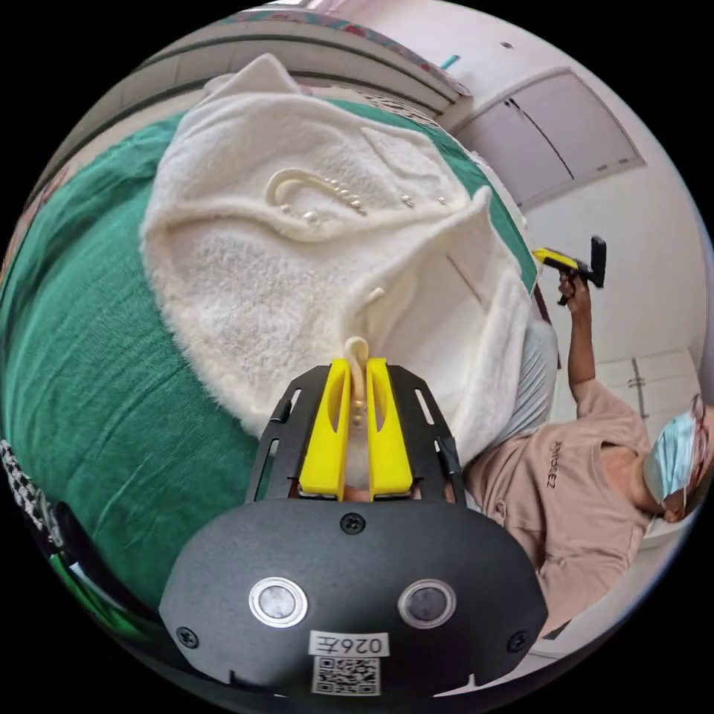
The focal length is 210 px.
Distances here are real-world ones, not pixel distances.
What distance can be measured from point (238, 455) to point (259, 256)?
7.65 inches

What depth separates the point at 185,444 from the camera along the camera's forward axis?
0.143 m

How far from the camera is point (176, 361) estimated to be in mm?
148

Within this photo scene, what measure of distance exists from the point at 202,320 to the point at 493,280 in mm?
514

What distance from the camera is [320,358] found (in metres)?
0.198

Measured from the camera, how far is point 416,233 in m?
0.299

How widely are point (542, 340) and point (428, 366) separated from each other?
0.498 m

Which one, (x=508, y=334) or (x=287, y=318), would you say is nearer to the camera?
(x=287, y=318)

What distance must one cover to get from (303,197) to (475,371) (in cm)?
34.4

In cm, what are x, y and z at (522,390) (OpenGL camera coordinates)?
(47.1, -7.8, -49.3)

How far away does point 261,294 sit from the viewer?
18.1 cm

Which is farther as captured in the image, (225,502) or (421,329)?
(421,329)

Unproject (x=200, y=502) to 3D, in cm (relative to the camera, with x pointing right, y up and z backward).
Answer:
(-15.4, -13.5, -14.0)

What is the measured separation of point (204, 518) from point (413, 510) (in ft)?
0.728

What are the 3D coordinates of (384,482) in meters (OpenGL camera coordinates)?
(0.008, -0.040, -0.064)

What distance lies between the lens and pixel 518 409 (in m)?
0.497

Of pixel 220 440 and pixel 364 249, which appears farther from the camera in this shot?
pixel 364 249

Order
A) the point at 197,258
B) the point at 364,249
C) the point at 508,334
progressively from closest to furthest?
the point at 197,258 < the point at 364,249 < the point at 508,334

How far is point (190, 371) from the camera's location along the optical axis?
154mm

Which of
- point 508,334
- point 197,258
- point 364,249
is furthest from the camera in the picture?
point 508,334

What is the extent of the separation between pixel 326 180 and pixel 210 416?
0.324 meters

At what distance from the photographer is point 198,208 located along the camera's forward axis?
0.132 m

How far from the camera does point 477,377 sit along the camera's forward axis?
0.291 meters
